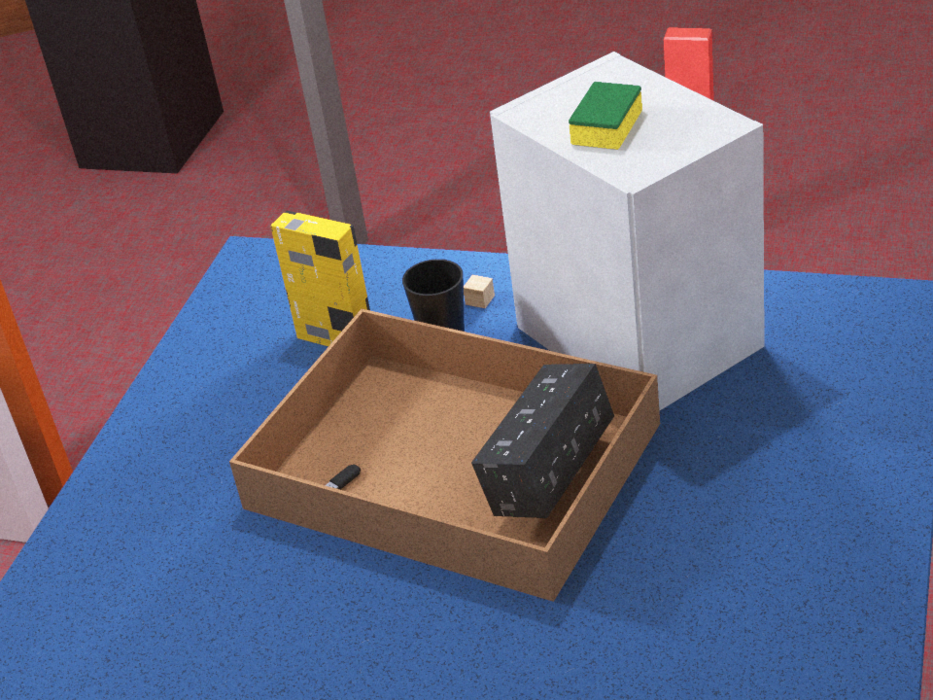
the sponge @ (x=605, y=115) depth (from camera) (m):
1.75
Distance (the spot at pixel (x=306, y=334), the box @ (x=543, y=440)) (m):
0.49
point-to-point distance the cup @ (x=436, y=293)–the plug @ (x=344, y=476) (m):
0.30
